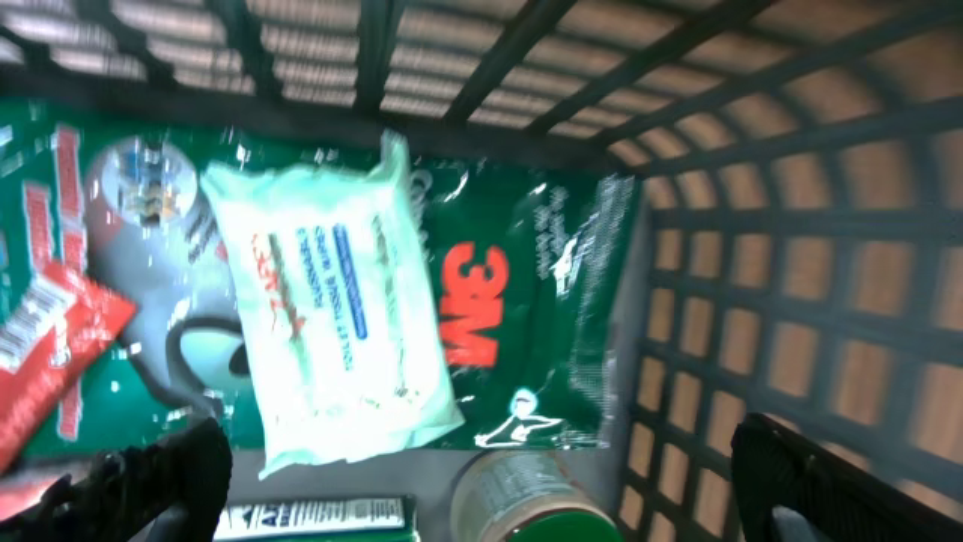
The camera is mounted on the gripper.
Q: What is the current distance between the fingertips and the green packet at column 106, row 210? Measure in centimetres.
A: Around 16.9 cm to the green packet at column 106, row 210.
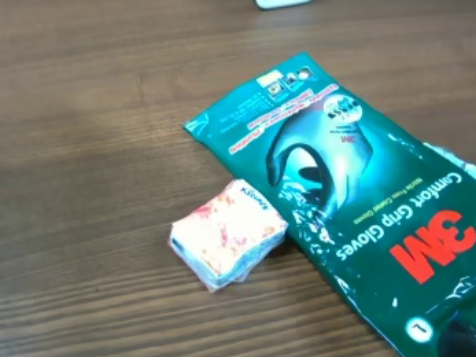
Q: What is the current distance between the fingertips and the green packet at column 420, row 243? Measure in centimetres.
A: Around 25.2 cm to the green packet at column 420, row 243.
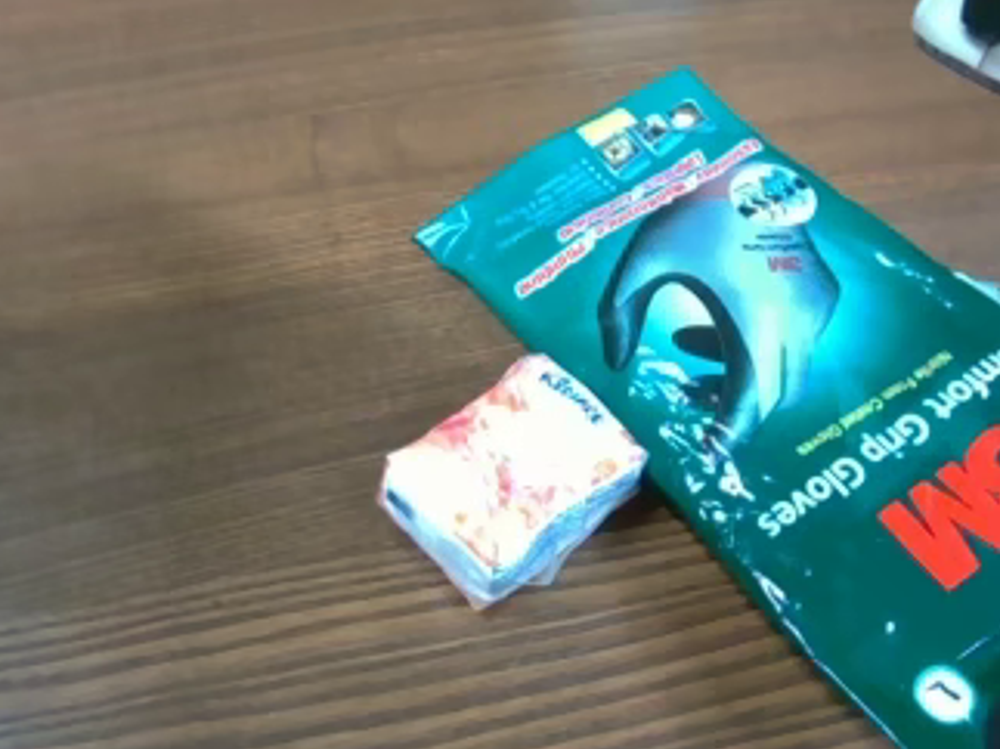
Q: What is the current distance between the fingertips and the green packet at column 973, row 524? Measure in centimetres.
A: Around 25.1 cm to the green packet at column 973, row 524.
